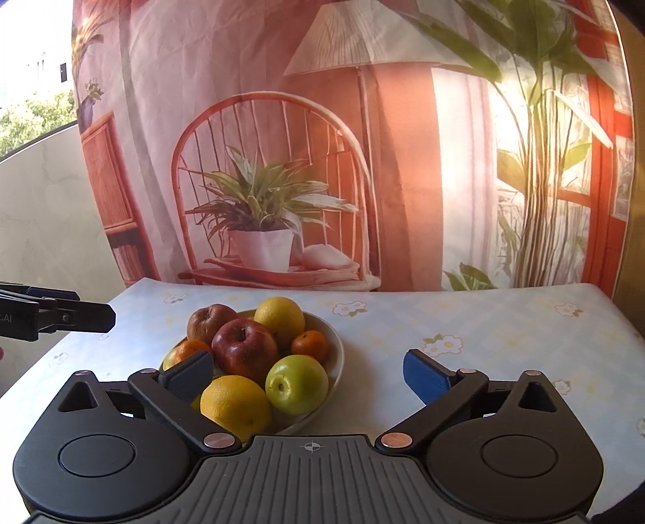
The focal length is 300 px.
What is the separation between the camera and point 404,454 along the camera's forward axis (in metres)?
0.054

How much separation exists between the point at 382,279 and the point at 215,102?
1.414 feet

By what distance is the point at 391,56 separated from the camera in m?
0.331

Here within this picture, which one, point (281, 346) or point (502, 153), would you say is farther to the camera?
point (502, 153)

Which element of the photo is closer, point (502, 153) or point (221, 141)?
point (502, 153)

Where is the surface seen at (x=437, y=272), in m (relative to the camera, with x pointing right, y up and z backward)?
(0.220, 0.017, -0.486)

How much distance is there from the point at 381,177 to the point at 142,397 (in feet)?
1.442

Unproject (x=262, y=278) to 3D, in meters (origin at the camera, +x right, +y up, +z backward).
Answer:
(-0.093, 0.006, -0.589)

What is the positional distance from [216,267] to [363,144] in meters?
0.399

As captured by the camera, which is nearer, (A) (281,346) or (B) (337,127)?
(A) (281,346)

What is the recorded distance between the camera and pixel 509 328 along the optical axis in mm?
288

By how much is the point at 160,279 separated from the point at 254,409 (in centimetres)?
60.7

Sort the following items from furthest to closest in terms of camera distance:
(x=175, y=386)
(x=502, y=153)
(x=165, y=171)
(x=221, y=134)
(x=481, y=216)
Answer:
(x=165, y=171) > (x=221, y=134) > (x=481, y=216) > (x=502, y=153) > (x=175, y=386)

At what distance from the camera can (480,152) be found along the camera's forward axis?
1.206 ft

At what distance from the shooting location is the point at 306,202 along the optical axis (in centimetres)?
48.6

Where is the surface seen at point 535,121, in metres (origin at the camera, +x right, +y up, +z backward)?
(0.334, 0.237, -0.305)

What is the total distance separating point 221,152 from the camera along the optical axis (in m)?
0.489

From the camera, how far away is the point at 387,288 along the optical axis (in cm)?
52.6

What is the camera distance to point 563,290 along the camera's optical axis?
32.4 cm

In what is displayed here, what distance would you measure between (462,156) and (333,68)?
0.232 metres

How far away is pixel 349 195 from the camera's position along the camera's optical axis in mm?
461

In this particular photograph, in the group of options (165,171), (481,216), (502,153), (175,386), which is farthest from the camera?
(165,171)

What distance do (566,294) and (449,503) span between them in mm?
437
